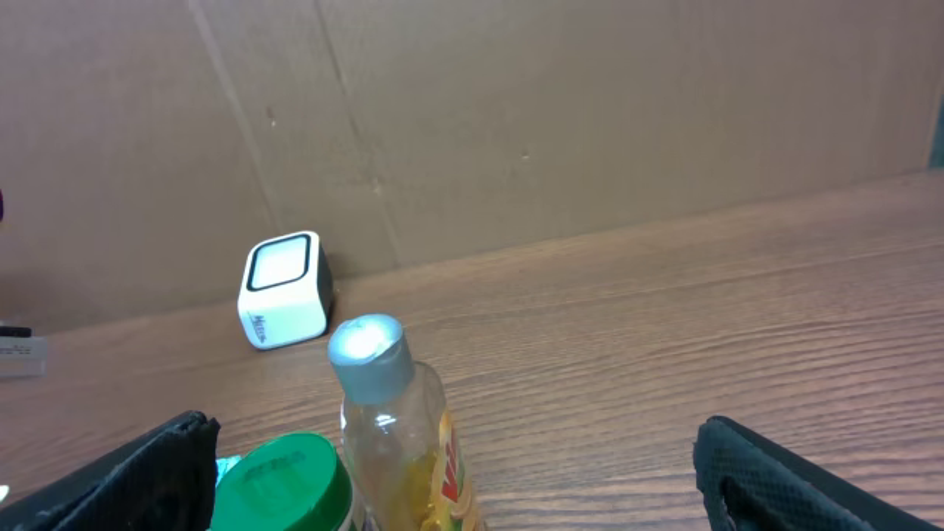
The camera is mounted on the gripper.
Question: In a top-to-bottom list of what's in the photo, would the silver cap at (369, 351) be placed after the green-lidded jar at (286, 488)?
Answer: no

Question: If you swept your eyes down from the top edge of the picture, which of the green-lidded jar at (286, 488) or the silver cap at (369, 351) would you come to first?
Answer: the silver cap

